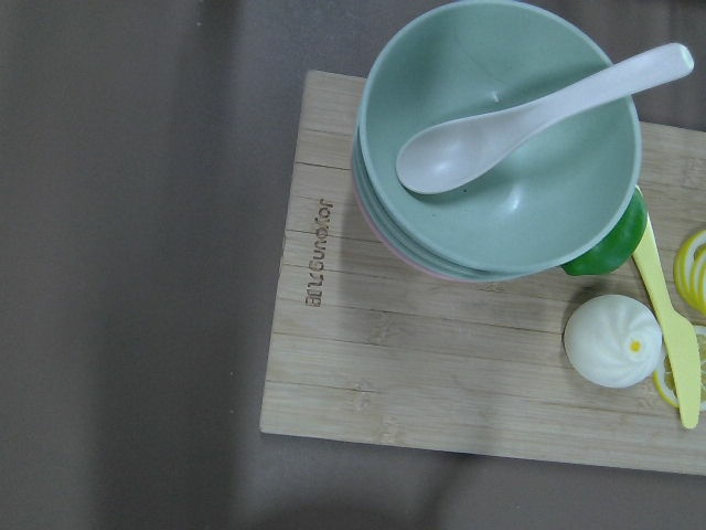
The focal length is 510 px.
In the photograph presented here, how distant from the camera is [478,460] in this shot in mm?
344

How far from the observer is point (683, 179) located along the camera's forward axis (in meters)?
0.36

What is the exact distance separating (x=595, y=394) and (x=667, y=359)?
56 millimetres

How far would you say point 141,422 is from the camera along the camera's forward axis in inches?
12.93

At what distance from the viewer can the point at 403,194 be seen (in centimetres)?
27.9

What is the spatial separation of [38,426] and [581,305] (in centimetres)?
35.9

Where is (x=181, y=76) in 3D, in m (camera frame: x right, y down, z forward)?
(-0.115, -0.124, 0.340)

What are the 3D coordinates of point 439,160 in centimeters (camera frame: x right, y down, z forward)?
(4.7, -5.6, 27.9)

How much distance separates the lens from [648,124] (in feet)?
1.18

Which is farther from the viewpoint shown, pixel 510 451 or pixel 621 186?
pixel 510 451

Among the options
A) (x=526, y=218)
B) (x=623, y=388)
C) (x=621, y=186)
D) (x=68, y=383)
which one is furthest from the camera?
(x=623, y=388)

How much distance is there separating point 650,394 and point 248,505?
28.1cm

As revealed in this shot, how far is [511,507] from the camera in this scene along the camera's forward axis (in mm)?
344

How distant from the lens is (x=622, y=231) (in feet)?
1.00

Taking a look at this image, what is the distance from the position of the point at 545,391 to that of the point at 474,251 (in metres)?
0.14

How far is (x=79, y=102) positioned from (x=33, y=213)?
0.08 m

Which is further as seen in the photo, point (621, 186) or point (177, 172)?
point (177, 172)

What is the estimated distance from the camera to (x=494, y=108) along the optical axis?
11.77 inches

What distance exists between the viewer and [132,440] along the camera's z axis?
12.90 inches

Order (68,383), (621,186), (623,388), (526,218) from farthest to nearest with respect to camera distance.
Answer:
(623,388) > (68,383) > (526,218) > (621,186)

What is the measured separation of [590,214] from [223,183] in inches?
8.78

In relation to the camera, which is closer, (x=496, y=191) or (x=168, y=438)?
(x=496, y=191)

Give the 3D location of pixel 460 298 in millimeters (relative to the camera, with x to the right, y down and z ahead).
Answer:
(71, 24, 342)
